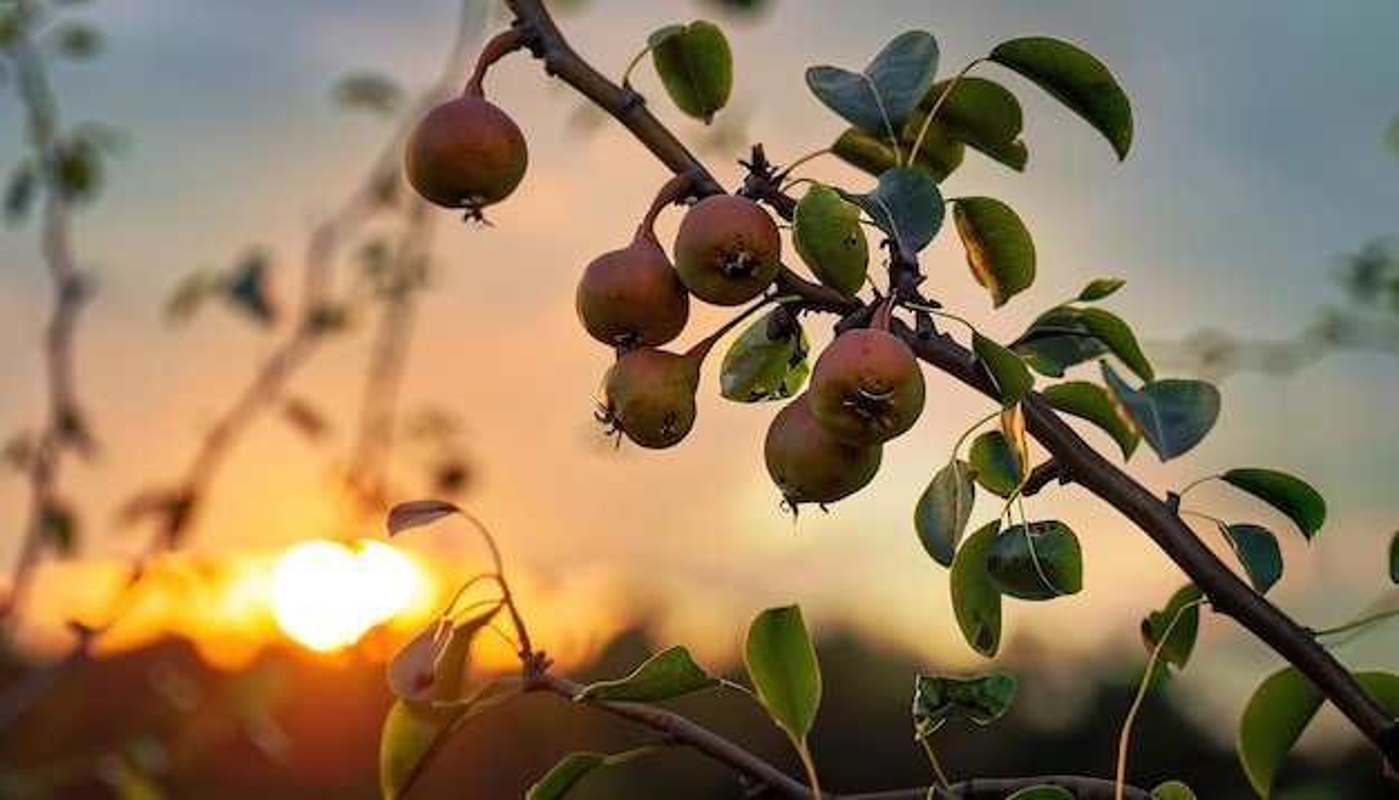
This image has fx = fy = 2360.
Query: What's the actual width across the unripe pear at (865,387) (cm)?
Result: 3.1
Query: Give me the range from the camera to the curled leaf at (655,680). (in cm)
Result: 68.0
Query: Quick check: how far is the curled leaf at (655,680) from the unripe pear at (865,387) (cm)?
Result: 12.1
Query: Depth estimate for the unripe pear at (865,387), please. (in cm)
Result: 61.4
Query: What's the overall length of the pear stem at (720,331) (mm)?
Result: 29
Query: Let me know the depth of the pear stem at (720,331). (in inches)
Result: 26.2
